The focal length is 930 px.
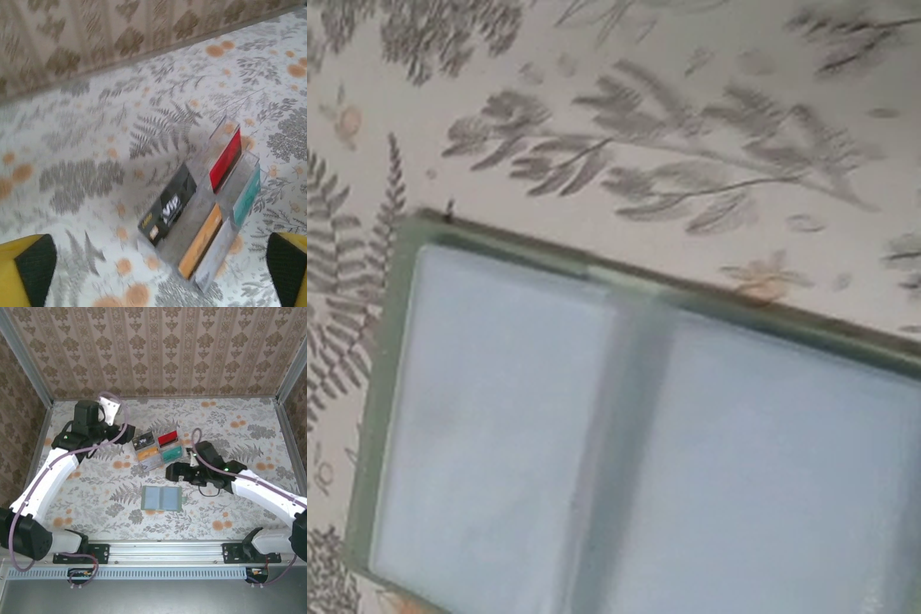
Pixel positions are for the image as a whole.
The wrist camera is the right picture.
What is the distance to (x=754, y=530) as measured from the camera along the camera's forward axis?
0.20 metres

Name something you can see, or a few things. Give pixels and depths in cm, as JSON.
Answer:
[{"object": "rack", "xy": [756, 540], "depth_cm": 20.3}]

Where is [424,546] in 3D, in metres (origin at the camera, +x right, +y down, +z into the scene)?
(-0.051, 0.064, 0.244)

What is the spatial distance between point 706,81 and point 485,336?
8.2cm

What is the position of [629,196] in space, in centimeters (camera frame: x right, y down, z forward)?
(0.3, -2.6, 22.1)

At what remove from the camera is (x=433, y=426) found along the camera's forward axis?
240 millimetres

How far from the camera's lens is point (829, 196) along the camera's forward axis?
201 millimetres

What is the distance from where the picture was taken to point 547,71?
22.9 centimetres

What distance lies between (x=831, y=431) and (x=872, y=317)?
2.5 cm

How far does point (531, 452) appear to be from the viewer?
227 millimetres

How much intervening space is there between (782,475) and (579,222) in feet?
0.25

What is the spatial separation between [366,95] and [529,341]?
0.294 feet

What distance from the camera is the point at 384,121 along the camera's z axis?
0.25 metres

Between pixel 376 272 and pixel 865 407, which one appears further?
pixel 376 272

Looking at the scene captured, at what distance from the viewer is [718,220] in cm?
21.2

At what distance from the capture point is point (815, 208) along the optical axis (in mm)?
202

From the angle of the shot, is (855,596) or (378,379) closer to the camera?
(855,596)
